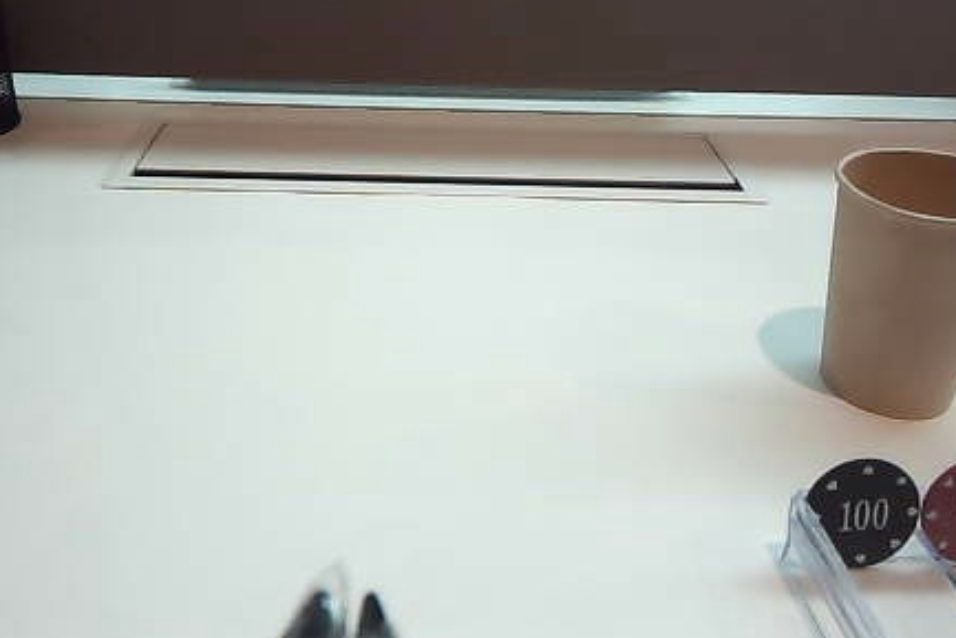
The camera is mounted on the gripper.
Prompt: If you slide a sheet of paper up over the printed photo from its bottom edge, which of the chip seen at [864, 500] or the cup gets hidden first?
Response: the chip

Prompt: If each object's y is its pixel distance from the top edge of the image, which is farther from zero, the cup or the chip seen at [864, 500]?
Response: the chip

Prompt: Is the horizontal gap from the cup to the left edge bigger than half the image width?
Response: yes

